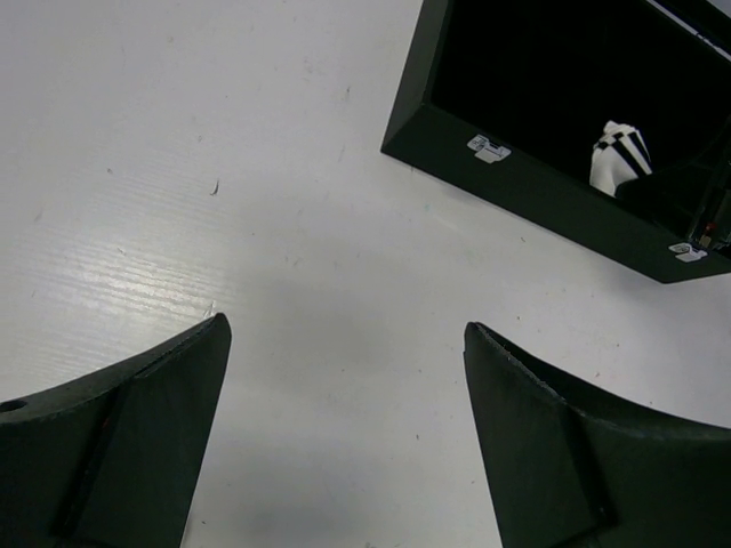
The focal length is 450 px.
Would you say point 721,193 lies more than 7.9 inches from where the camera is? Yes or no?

Yes

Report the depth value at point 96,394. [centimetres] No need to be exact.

8 centimetres

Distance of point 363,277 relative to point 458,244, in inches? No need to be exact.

4 inches

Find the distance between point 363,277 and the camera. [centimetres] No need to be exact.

36 centimetres

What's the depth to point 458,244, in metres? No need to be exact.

0.40 metres

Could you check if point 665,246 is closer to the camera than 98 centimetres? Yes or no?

Yes

